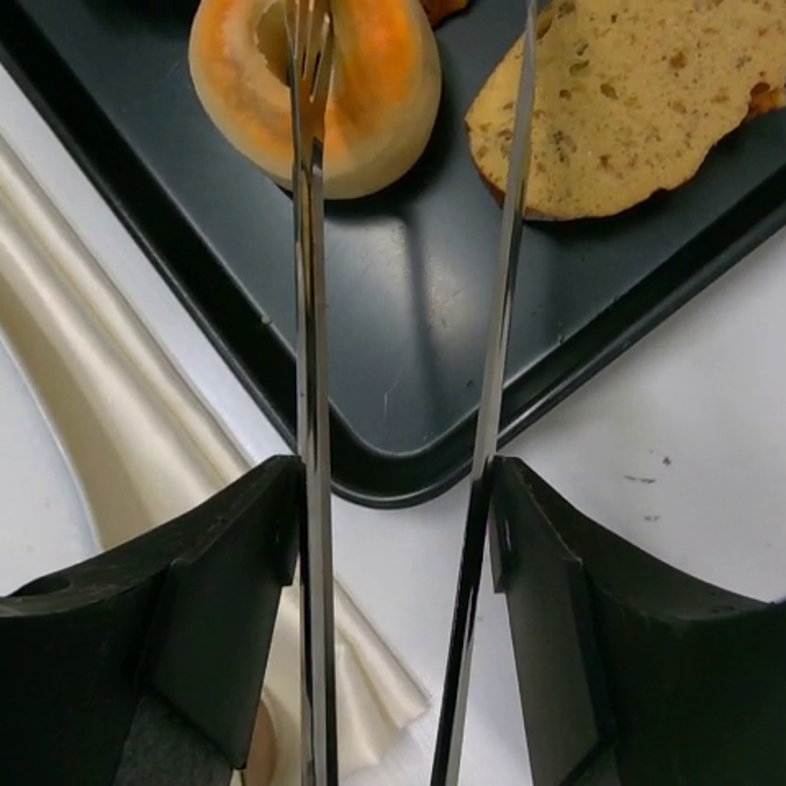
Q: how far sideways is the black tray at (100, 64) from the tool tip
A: Left by 13.3 cm
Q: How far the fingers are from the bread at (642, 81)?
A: 15.8 cm
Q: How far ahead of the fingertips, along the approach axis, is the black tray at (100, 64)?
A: 20.1 cm
